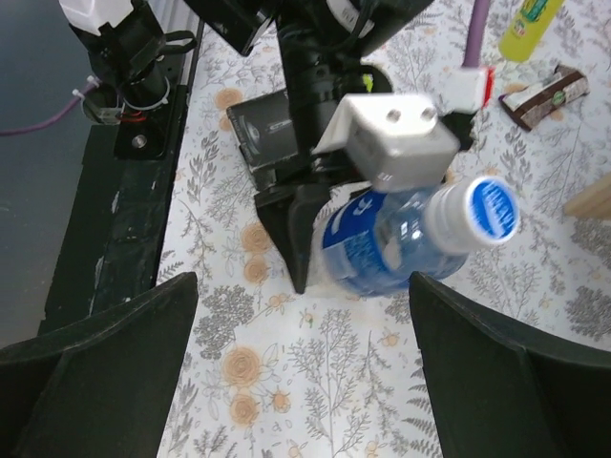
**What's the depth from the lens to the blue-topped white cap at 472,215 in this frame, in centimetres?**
14.8 cm

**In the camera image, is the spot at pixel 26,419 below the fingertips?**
yes

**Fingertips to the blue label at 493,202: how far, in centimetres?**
8.4 cm

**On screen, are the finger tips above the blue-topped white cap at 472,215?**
no

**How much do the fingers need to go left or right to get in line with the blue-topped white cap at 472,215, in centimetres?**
6.7 cm to the right

